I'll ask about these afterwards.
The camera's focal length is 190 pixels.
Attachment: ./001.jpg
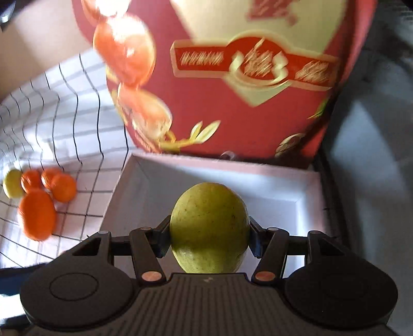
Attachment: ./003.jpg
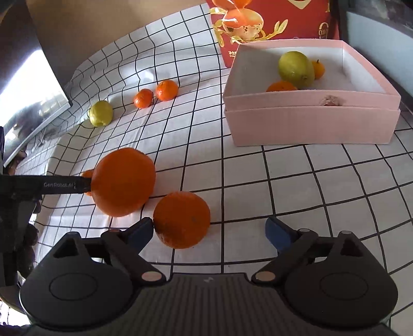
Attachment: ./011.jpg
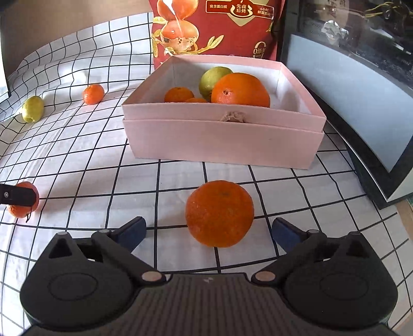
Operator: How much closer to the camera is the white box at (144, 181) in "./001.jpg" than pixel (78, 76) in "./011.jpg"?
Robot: 100 mm
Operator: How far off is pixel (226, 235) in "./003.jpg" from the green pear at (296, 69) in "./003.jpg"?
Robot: roughly 234 mm
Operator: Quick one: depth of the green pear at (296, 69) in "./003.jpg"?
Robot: roughly 221 mm
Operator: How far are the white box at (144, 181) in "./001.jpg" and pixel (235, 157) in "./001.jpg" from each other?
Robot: roughly 108 mm
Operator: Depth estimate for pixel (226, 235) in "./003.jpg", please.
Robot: roughly 164 mm
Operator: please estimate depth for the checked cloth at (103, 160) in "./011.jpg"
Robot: roughly 208 mm
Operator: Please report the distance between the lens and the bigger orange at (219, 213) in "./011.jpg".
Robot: roughly 109 mm
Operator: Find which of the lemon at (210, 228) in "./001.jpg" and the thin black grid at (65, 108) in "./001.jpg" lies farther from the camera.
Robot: the thin black grid
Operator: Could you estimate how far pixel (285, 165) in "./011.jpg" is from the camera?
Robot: roughly 197 mm
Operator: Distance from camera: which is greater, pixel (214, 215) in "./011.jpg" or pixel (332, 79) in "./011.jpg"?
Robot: pixel (332, 79) in "./011.jpg"
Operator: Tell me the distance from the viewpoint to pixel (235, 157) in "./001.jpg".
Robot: roughly 184 mm
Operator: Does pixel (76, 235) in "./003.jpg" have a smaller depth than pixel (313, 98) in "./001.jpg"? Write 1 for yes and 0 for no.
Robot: 1
